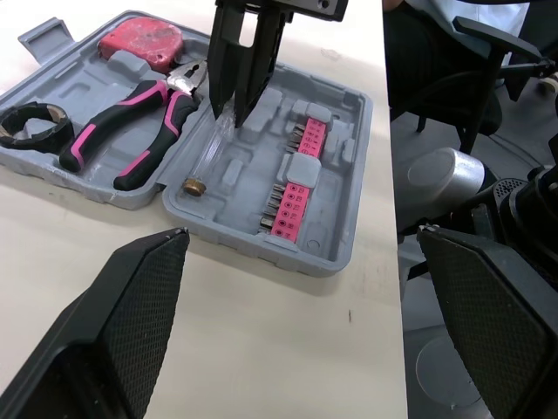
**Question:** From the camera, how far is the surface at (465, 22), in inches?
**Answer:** 32.0 in

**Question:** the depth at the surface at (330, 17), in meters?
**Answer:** 0.179 m

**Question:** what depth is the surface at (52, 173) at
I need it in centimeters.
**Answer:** 19.9 cm

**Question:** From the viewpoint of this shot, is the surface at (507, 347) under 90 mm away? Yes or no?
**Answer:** Yes

